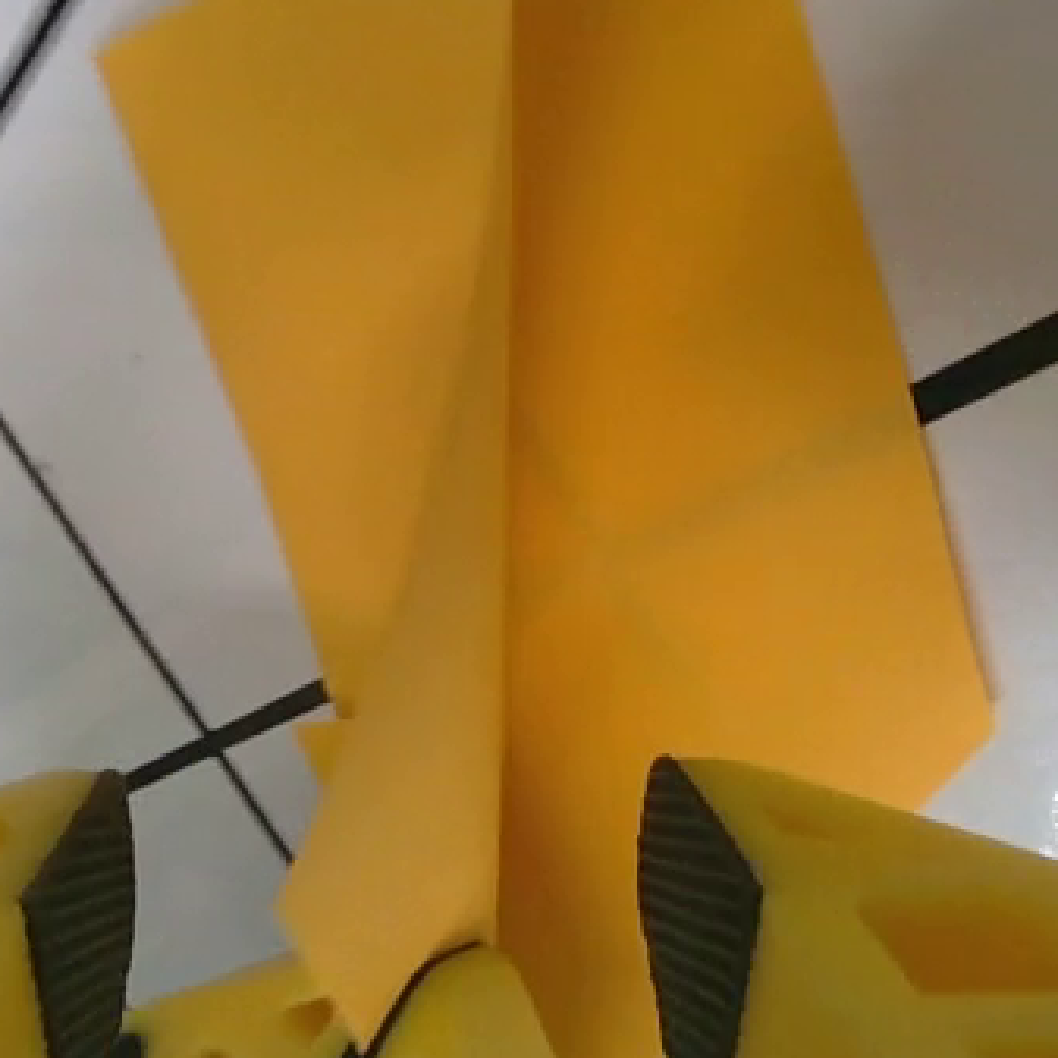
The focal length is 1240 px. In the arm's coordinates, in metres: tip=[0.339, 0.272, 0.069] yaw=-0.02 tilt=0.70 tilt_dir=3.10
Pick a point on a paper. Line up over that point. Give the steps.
Paper: at (491, 155)
Going straight down, the gripper lands at: (723, 511)
Error right in the picture ≈ -0.030 m
Error up in the picture ≈ 0.033 m
Picture right, in the arm's axes = (cos(yaw), sin(yaw)) = (cos(-0.02), sin(-0.02)) = (1.000, -0.020)
Picture up, in the arm's axes = (-sin(yaw), cos(yaw)) = (0.020, 1.000)
Move = error right × picture right + error up × picture up = -0.030 × (1.000, -0.020) + 0.033 × (0.020, 1.000) = (-0.029, 0.034) m
New position = tip + move = (0.339, 0.272) + (-0.029, 0.034) = (0.310, 0.306) m
Distance to move = √((-0.029)² + 0.034²) = 0.045 m
Lined up before the move (within 0.02 m)? 0.045 ≥ 0.02, so no
